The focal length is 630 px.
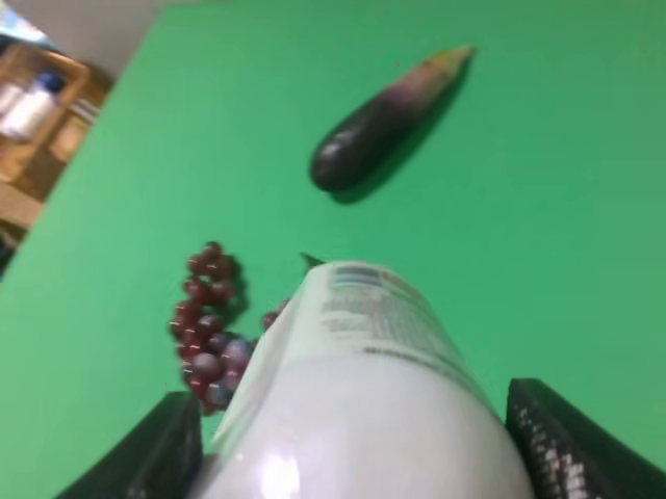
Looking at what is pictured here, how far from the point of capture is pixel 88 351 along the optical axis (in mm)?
625

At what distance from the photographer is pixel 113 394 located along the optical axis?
0.58m

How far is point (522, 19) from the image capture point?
0.54m

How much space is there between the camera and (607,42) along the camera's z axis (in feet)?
1.59

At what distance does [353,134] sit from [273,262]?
133mm

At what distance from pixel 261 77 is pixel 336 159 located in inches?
8.79

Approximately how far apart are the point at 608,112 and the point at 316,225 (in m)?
0.24

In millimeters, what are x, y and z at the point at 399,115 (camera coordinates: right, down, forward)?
(51, -108, 508)

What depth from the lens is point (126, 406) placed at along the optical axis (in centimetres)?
56.5

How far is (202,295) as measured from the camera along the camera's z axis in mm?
534

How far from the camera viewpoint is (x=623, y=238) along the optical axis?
0.41 meters

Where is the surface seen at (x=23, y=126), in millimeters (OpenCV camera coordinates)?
(-655, -262, 1347)

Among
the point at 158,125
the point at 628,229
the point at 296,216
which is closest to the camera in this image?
the point at 628,229

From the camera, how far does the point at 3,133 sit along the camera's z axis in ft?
4.56

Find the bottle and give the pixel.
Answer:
(354,395)

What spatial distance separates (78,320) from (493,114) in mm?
454

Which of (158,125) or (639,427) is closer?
(639,427)
